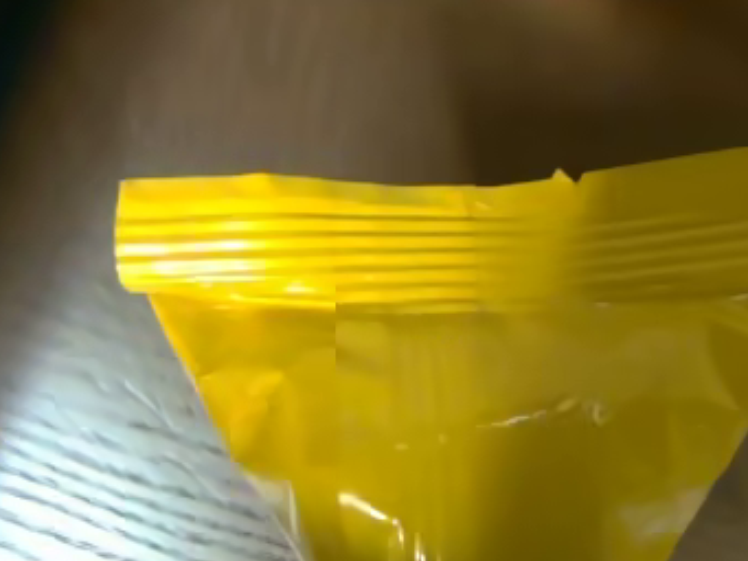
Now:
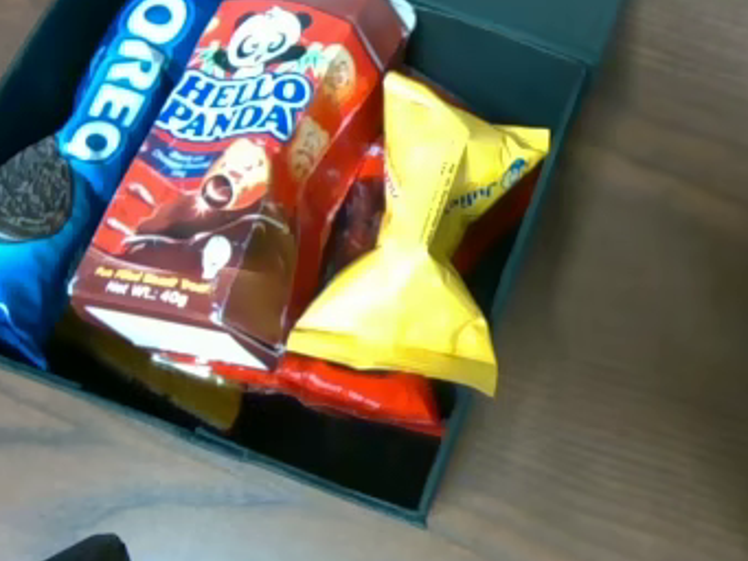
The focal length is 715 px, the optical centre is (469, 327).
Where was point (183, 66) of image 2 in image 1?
out of view
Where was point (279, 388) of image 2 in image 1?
out of view
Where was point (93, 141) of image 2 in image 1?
out of view
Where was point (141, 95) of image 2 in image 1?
out of view
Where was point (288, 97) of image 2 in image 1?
out of view
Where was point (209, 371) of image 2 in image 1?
out of view
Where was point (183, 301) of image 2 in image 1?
out of view
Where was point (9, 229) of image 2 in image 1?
out of view
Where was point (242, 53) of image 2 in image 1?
out of view
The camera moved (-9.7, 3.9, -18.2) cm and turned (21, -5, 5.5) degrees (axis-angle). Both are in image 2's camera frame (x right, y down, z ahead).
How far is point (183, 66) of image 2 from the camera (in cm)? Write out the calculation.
Match in image 1: out of view, so can't triangulate
Estimated depth ≈ 26.6 cm
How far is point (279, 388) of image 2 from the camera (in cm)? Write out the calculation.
Match in image 1: out of view, so can't triangulate
Estimated depth ≈ 26.1 cm
